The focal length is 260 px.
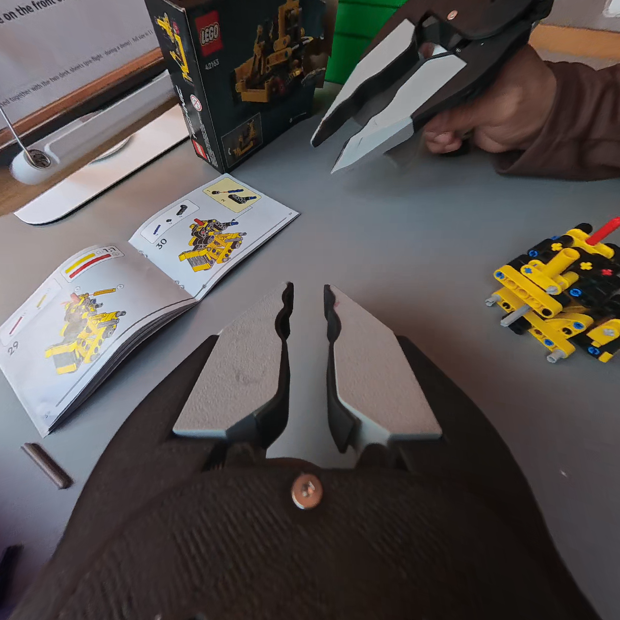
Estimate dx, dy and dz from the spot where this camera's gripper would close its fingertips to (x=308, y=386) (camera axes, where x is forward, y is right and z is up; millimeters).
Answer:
(14, 0, -64)

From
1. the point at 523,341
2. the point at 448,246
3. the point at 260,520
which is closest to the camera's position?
the point at 260,520

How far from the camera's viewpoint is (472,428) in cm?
6.5

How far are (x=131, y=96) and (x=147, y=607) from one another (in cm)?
29.0

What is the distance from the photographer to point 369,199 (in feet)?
0.805

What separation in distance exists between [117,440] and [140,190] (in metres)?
0.288

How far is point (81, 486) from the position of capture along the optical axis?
145 mm

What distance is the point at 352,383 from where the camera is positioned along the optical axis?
0.076 metres

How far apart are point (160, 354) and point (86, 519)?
0.146 m

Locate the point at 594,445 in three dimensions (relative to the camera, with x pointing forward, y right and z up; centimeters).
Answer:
(14.3, 15.7, -7.5)

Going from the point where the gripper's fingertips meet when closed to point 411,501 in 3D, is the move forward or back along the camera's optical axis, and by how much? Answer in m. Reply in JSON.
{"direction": "back", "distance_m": 0.104}

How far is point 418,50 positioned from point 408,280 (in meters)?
0.174

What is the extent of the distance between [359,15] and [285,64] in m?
0.124

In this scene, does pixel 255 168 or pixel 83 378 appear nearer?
pixel 83 378

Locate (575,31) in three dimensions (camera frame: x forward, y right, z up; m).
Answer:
(0.345, 0.353, 0.369)

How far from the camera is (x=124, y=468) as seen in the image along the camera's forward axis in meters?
0.057

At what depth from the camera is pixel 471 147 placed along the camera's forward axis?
27.6 centimetres

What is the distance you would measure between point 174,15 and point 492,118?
0.239 meters

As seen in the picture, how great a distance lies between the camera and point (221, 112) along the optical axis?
224 millimetres

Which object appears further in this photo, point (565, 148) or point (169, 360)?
point (565, 148)

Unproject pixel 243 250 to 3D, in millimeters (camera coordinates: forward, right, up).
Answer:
(215, -55, 49)

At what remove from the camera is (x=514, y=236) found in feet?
0.708

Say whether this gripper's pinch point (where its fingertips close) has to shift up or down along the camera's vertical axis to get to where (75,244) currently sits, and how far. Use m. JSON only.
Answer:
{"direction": "up", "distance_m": 0.044}

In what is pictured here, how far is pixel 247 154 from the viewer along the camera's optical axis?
279 mm

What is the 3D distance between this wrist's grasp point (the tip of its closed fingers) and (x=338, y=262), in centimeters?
6.9

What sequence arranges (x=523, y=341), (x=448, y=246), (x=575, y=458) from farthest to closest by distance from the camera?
(x=448, y=246) → (x=523, y=341) → (x=575, y=458)

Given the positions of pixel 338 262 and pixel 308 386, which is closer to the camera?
pixel 308 386
